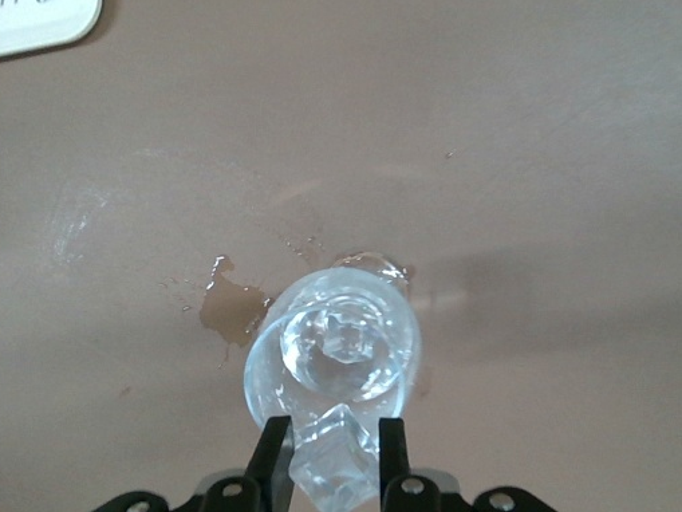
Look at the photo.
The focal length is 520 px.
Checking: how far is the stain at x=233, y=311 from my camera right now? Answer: Around 0.413m.
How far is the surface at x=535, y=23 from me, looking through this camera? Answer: Looks like 0.362m.
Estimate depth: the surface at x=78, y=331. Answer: Maybe 0.433m.
